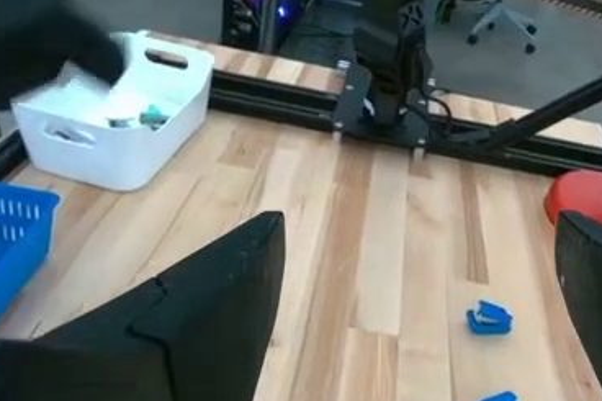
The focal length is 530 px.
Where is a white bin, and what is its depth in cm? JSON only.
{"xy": [100, 154], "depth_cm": 50.7}
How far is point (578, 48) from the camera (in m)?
3.655
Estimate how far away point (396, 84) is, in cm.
65.9
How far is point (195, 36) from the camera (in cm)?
274.8
